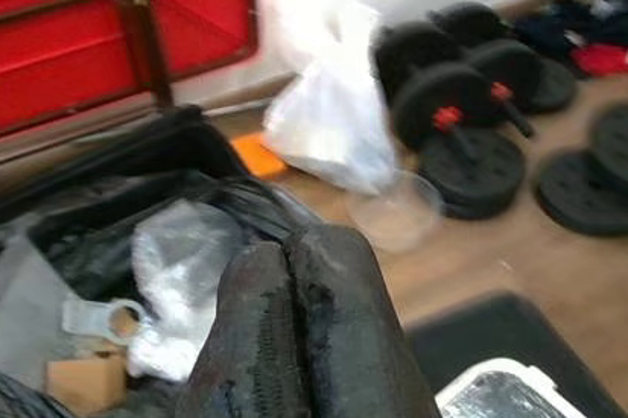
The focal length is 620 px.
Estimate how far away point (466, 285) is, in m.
1.06
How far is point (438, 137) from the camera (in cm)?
123.1
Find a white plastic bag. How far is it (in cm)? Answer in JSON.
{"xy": [327, 120], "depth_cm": 120.4}
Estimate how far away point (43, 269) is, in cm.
83.6
